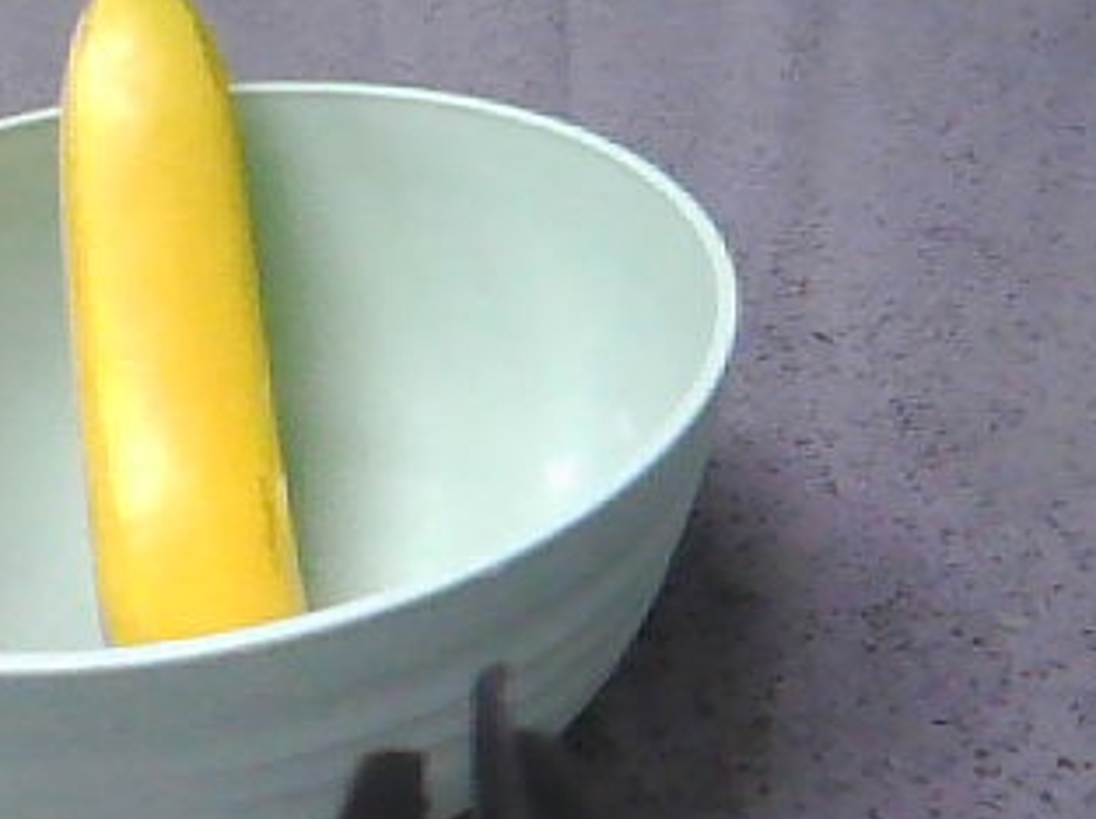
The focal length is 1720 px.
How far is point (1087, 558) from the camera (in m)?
0.381
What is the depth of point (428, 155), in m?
0.379
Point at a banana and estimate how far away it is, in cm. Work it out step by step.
Location: (197, 551)
Edges: (73, 313), (257, 288)
Apparent size = √((257 - 73)² + (313 - 288)²) = 186 px
Real size ≈ 3.7 cm
Distance from the camera = focal length · real size / apparent size = 1720 · 3.7 / 186 = 34.2 cm
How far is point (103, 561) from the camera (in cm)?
33.1
